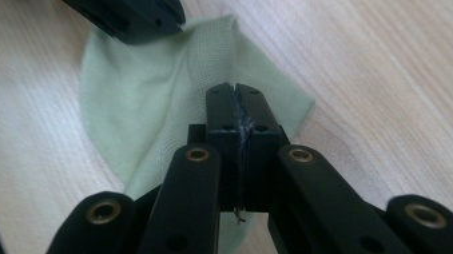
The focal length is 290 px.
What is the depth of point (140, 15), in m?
0.102
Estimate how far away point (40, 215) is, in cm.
11.3
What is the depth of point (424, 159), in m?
0.122
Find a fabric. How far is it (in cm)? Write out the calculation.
Position in the image: (147, 80)
Opposite edges: (84, 126), (263, 56)
Size in pixels = √((263 - 84)² + (126 - 56)²) = 192 px
Actual size ≈ 8.2 cm
Depth = focal length · actual size / size in pixels = 290 · 8.2 / 192 = 12.4 cm
